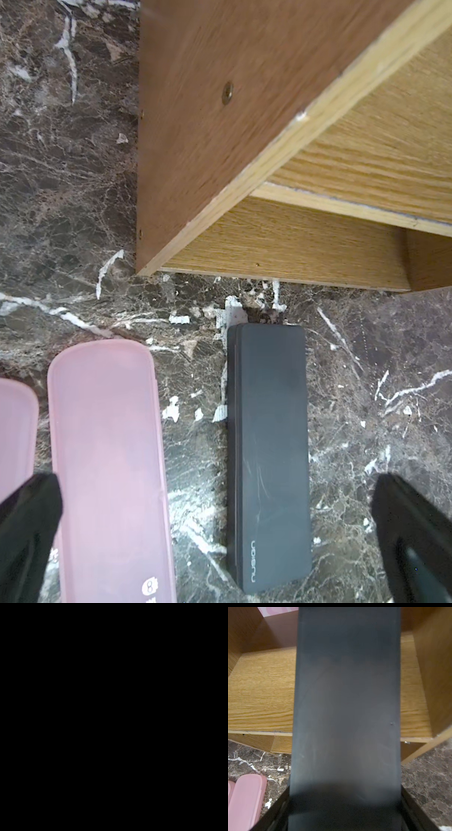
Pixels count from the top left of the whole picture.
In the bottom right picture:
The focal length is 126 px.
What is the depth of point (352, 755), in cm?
7.9
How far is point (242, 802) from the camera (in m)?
0.281
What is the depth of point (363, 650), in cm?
8.1
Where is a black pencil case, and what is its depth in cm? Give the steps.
Position in the image: (346, 694)
Endpoints: (293, 719), (399, 719)
Size in pixels = 399 − 293 = 106 px
True size ≈ 6.7 cm
Depth = focal length × true size ÷ size in pixels = 126 × 6.7 ÷ 106 = 8.0 cm
